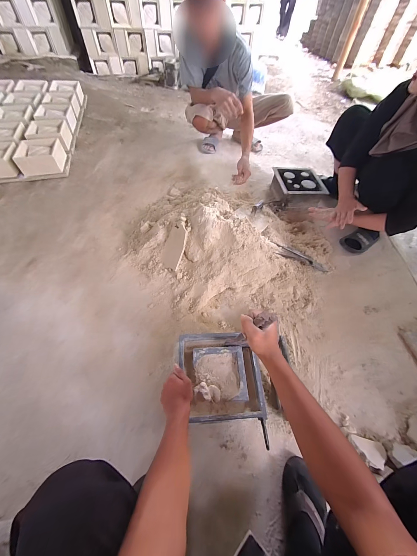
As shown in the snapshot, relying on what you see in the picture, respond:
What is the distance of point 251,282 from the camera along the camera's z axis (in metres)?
0.846

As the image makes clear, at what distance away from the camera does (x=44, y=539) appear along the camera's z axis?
246 millimetres

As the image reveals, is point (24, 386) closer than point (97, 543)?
No

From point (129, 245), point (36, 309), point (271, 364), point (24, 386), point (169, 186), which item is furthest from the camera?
point (169, 186)

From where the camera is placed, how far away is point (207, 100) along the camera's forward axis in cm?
107.2

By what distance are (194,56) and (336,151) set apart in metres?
0.848

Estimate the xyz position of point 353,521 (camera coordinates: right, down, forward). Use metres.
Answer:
(0.189, 0.317, 0.282)

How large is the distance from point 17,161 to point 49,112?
1.783 ft

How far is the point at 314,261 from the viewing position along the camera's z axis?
0.968 metres

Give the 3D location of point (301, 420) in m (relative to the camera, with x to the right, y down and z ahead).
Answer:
(0.160, 0.247, 0.373)

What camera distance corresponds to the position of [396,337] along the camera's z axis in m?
0.847

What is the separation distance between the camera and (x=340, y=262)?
101.1cm

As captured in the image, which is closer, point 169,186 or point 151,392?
point 151,392

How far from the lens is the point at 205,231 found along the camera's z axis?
2.646ft

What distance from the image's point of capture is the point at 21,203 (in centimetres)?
118.2

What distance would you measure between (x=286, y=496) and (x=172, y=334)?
21.11 inches

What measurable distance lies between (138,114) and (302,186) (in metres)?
1.604

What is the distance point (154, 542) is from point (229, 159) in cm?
164.9

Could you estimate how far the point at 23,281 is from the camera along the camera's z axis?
898 mm

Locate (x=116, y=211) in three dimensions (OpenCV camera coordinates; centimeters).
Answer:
(-49.0, -35.5, 115.0)

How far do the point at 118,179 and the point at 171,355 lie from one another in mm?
1104

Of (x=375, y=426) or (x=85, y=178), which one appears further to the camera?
(x=85, y=178)

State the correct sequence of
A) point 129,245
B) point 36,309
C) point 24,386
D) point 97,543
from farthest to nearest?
1. point 129,245
2. point 36,309
3. point 24,386
4. point 97,543
